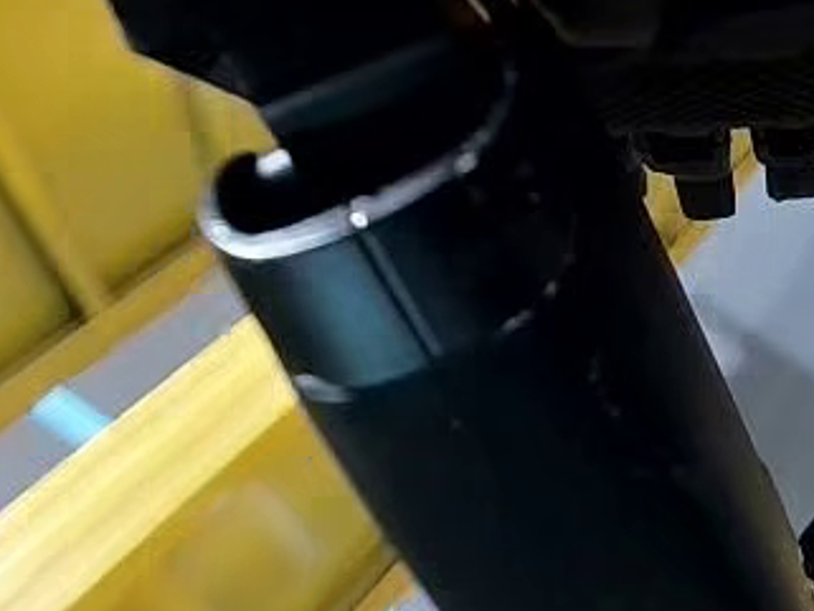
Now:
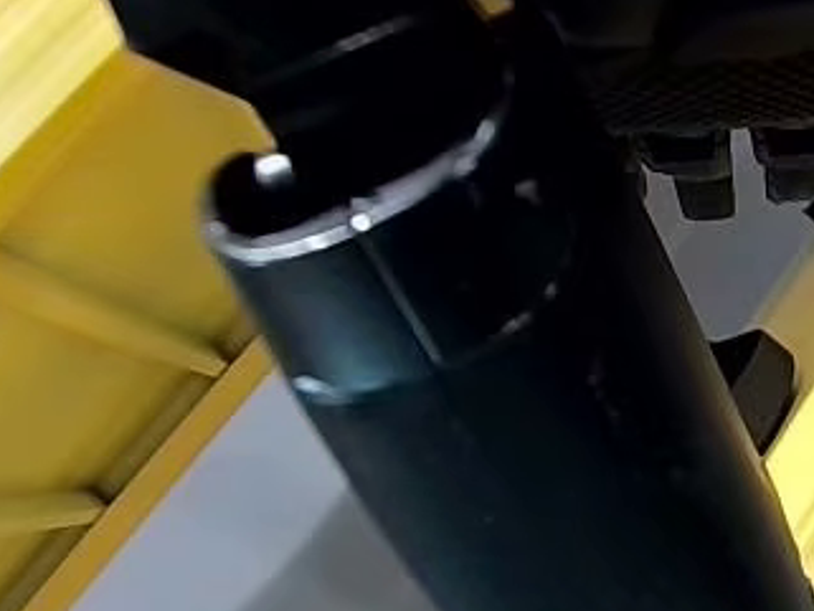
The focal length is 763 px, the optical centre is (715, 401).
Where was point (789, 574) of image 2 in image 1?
on the gripper
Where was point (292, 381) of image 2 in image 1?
on the gripper
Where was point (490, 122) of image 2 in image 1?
on the gripper
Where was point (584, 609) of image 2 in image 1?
on the gripper
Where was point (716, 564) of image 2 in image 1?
on the gripper
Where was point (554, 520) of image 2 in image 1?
on the gripper
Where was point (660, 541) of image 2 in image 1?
on the gripper
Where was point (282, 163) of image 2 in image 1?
on the gripper
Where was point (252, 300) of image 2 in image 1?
on the gripper
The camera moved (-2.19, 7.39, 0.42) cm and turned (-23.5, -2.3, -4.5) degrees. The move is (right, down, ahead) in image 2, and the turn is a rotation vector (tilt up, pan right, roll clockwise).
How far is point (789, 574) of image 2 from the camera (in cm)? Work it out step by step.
Same point in image 1: it moves with the camera, so can't triangulate
Depth by eye ≈ 8.1 cm
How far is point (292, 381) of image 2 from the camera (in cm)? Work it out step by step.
Same point in image 1: it moves with the camera, so can't triangulate
Depth by eye ≈ 6.1 cm
